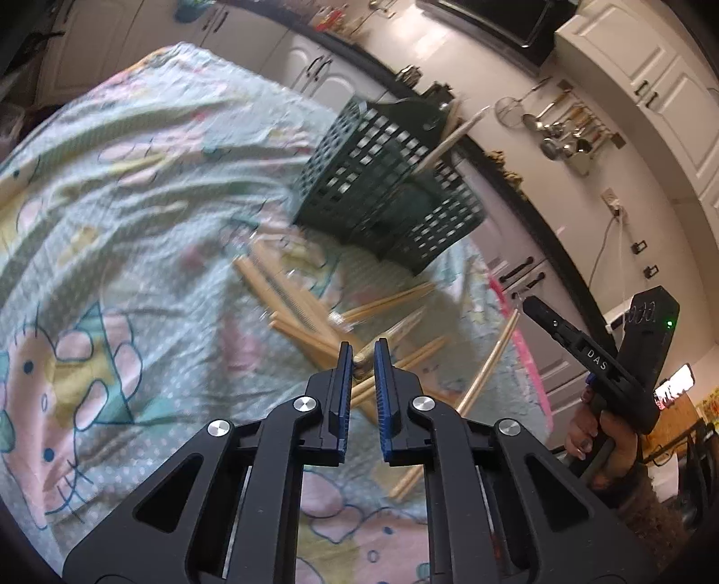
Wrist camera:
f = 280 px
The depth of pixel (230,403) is 0.12 m.
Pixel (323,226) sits 0.26 m from the camera.
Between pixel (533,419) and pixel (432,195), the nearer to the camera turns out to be pixel (432,195).
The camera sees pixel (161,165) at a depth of 0.17 m.
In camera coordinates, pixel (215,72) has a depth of 0.34 m.
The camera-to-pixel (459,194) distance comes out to 0.31 m.
